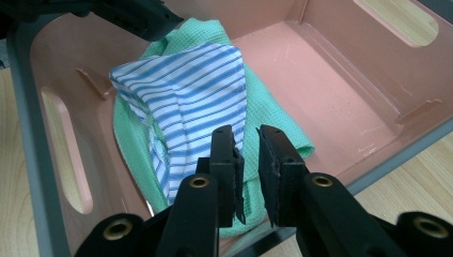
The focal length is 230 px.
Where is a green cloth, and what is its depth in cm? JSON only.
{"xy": [197, 32], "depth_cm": 19.6}
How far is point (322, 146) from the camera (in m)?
0.197
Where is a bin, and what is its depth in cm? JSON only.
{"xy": [359, 82], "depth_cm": 22.6}
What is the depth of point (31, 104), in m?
0.116
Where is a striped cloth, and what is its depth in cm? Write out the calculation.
Position in the image: (182, 88)
Endpoints: (149, 133), (244, 88)
Size in pixels = √((244 − 149)² + (133 − 88)²) = 105 px
Physical size ≈ 8.0 cm
Depth = focal length × physical size ÷ size in pixels = 230 × 8.0 ÷ 105 = 17.5 cm
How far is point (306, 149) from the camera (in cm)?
16.6
